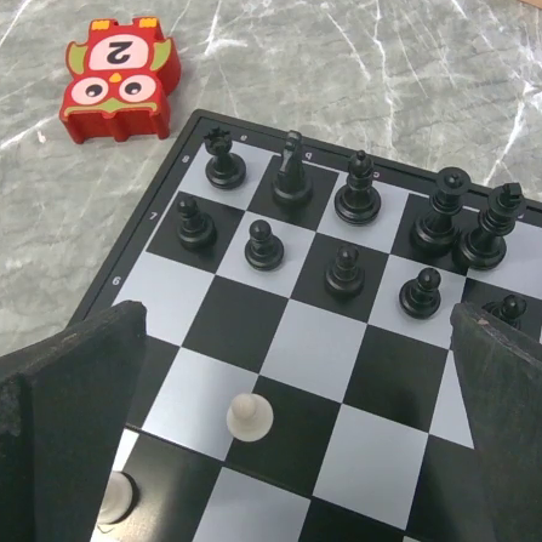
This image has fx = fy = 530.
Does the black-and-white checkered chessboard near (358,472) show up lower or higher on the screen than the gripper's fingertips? lower
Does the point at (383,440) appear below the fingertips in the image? yes
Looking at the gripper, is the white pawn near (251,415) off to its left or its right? left
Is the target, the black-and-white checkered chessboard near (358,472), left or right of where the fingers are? right
